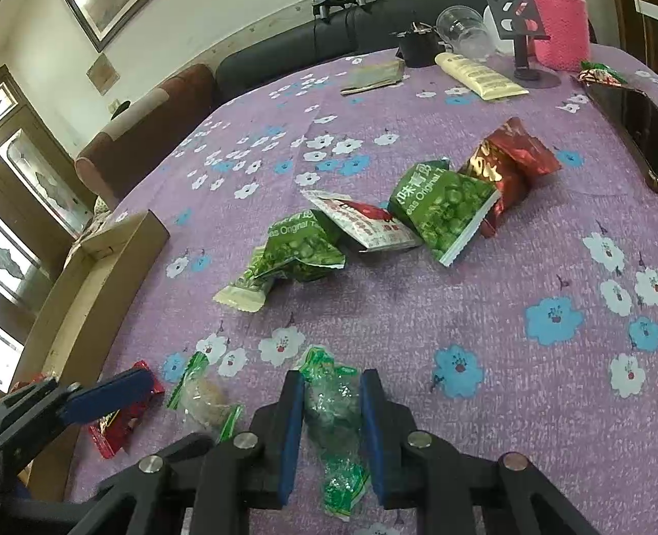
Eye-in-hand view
Camera distance of the red-and-white packet? Reply in plain English.
The scene depth at the red-and-white packet is 15.5 cm.
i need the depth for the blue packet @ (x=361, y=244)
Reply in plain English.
The camera can't see the blue packet from here.
Say the depth of the cream tube. Reply in plain English.
Measured from the camera, the cream tube is 25.1 cm away.
